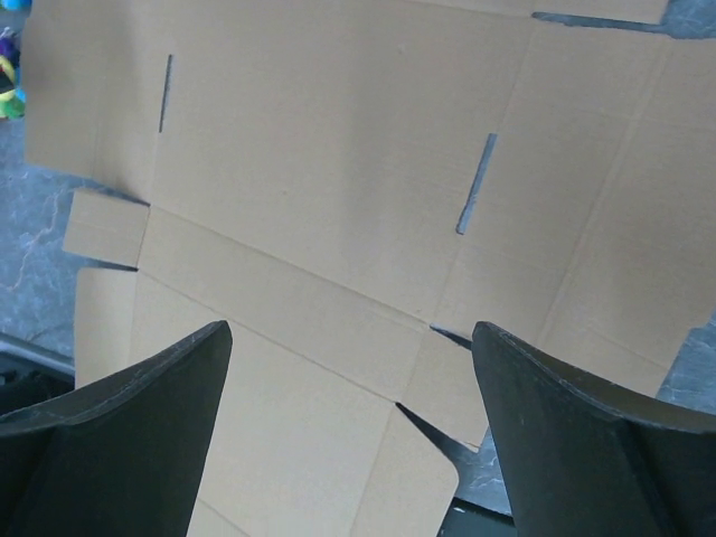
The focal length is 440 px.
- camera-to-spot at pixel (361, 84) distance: 10.8 in
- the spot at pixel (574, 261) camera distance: 9.4 in
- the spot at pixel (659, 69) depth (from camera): 8.2 in
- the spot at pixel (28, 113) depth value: 16.8 in
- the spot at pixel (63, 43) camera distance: 15.3 in
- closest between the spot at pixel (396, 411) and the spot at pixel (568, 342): The spot at pixel (568, 342)
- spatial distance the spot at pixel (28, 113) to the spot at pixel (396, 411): 17.7 in
